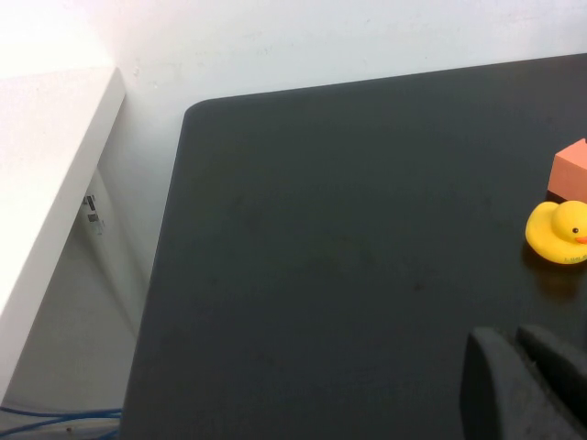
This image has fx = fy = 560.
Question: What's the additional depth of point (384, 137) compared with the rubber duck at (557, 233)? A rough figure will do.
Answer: 179 mm

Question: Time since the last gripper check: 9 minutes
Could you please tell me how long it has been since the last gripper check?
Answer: 9 minutes

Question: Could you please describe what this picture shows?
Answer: A dark tabletop stands against a pale wall, with a yellow toy duck and an orange-pink block near its right edge, a white surface to the left, and dark gripper parts in the lower right corner.

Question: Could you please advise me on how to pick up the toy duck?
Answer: Grip it gently around the sides of its body so that it isn't squashed.

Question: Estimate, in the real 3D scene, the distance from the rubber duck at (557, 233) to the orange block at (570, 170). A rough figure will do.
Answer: 83 mm

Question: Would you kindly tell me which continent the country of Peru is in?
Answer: South America

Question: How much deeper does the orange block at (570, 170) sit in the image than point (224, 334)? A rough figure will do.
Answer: 72 mm

